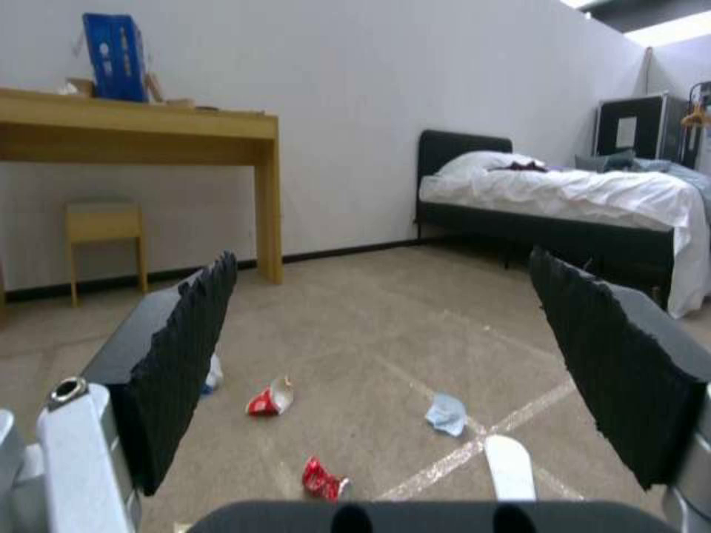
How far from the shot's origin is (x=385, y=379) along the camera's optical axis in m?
1.309

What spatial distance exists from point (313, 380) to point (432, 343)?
1.871 feet

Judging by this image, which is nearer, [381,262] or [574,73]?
[381,262]

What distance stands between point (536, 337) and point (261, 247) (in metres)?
1.736

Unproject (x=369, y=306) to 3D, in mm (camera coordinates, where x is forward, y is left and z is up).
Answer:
(1979, -64, -162)

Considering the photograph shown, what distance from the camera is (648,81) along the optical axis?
18.562 feet

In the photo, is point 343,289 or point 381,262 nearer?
point 343,289

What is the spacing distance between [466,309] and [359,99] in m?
1.709

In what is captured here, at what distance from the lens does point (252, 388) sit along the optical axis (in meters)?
1.234

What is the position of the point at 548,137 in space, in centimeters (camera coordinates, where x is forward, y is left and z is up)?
(468.5, -246.5, 126.5)

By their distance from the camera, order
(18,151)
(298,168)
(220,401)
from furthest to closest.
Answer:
(298,168) → (18,151) → (220,401)

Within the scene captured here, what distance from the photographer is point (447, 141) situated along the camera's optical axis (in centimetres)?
360.7

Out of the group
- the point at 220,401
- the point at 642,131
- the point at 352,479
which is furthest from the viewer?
the point at 642,131

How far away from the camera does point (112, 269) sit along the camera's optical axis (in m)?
2.155

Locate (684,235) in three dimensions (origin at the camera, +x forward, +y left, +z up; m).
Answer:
(1.856, -1.674, 0.121)

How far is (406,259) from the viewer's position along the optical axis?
3.008m

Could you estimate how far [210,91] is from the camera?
2369 mm

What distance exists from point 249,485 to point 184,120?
1.613 meters

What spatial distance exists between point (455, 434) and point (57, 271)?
7.319ft

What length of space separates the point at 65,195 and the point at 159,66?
775mm

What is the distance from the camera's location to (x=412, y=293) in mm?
2205

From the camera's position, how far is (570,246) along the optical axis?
2402 mm

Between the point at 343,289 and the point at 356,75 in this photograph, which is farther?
the point at 356,75
